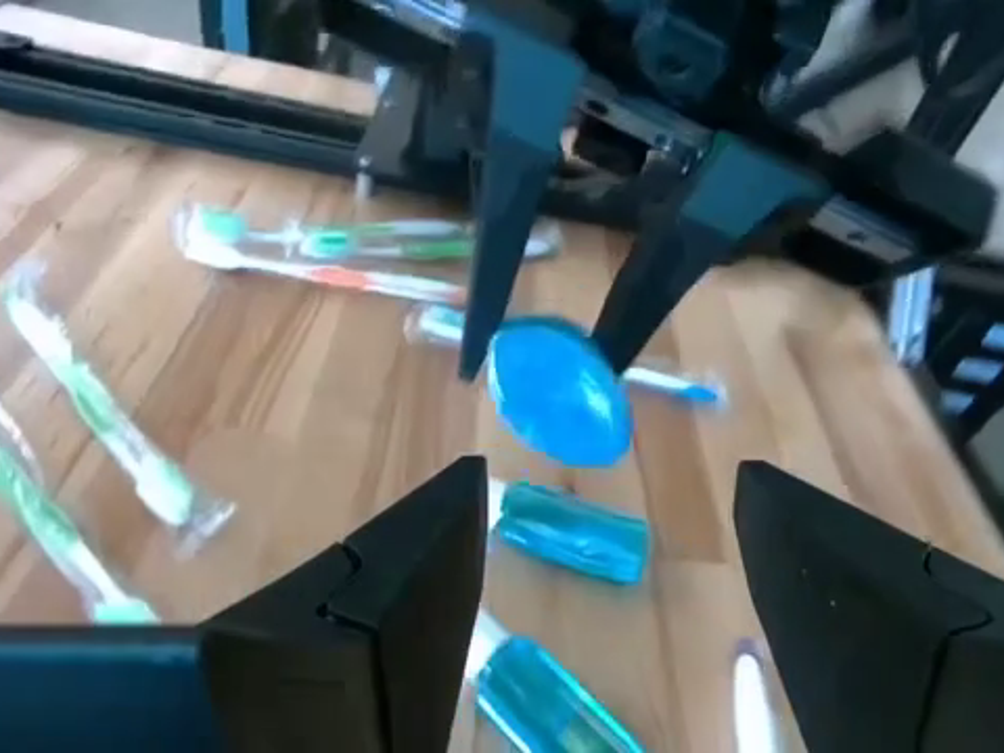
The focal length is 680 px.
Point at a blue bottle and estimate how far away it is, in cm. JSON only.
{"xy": [590, 540], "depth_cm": 31.2}
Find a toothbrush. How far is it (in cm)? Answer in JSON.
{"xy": [191, 511], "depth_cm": 29.0}
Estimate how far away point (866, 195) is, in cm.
17.6
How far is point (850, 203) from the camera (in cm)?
17.9
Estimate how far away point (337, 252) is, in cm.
42.8
